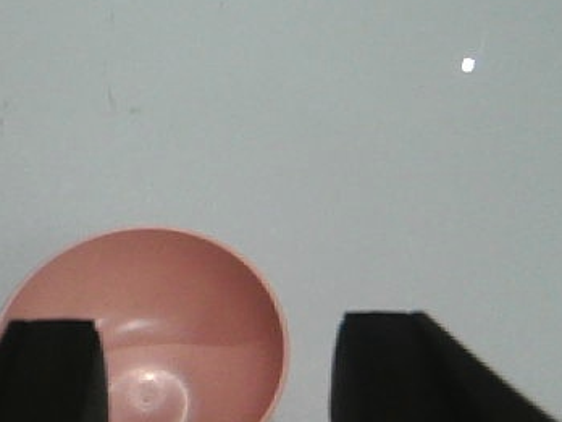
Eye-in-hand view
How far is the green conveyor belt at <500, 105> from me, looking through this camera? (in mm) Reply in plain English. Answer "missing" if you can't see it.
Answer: missing
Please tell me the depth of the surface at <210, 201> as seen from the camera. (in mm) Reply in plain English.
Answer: Looks like 494 mm.
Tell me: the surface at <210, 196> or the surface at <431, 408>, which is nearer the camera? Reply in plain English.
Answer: the surface at <431, 408>
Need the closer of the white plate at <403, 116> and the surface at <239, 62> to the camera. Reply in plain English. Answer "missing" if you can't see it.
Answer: missing
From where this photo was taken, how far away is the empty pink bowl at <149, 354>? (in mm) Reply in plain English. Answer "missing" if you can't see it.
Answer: I'd say 408 mm.
